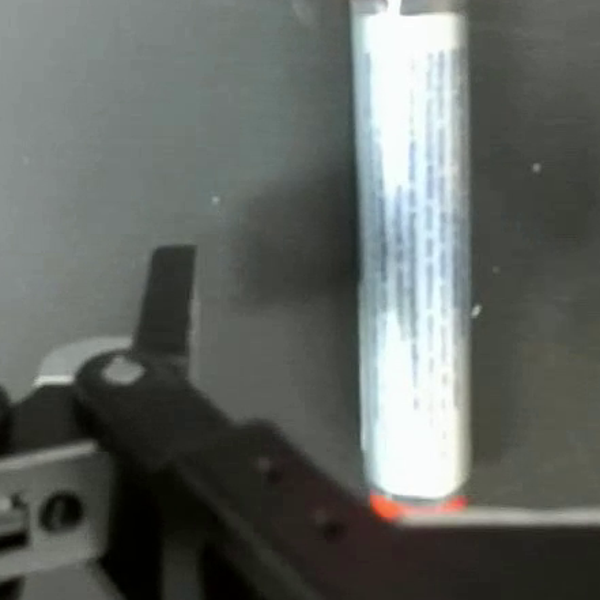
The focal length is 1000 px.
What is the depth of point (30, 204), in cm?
17.7
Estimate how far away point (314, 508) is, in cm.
8.9
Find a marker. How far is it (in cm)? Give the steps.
Location: (414, 165)
Edges: (353, 119), (468, 118)
Size in the image = sqrt((468 - 353)^2 + (119 - 118)^2) = 115 px
True size: about 1.8 cm
Depth = focal length * true size / size in the image = 1000 * 1.8 / 115 = 15.7 cm
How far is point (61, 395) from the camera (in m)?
0.12
